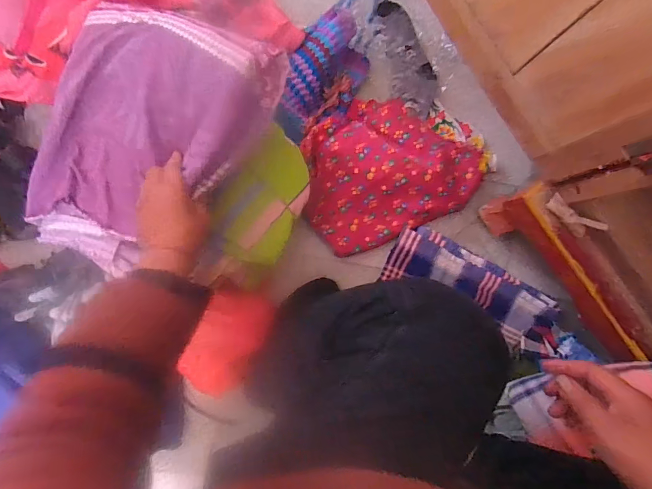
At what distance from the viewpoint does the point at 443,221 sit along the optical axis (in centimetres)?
71.5

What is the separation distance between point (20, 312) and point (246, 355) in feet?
1.092

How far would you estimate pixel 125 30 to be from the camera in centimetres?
47.8

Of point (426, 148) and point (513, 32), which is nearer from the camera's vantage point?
point (513, 32)

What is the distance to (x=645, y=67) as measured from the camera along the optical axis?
1.219 feet

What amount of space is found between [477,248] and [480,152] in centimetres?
18.9

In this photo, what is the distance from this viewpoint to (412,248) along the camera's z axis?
26.67 inches

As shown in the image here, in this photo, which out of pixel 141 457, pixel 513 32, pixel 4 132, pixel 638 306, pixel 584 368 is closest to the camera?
pixel 141 457

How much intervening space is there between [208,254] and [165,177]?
0.126 metres

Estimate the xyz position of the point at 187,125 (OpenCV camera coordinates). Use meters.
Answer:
(-0.173, -0.149, 0.470)

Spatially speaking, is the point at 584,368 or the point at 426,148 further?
the point at 426,148

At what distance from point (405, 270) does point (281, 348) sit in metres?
0.266

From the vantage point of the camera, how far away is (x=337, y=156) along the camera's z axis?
641 mm

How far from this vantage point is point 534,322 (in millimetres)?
700

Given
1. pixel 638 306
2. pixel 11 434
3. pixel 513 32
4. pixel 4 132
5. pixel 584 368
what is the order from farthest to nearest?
1. pixel 4 132
2. pixel 638 306
3. pixel 513 32
4. pixel 584 368
5. pixel 11 434

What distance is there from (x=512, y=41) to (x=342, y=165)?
300 millimetres

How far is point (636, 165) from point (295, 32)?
1.813ft

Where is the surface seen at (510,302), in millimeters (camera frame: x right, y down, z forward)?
(353, 110, 710)

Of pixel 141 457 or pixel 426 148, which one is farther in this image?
pixel 426 148

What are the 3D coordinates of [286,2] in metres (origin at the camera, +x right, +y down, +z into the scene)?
(-0.072, -0.449, 0.688)

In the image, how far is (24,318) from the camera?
1.816ft

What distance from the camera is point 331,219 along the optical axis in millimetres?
672

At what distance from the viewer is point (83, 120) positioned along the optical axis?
19.42 inches
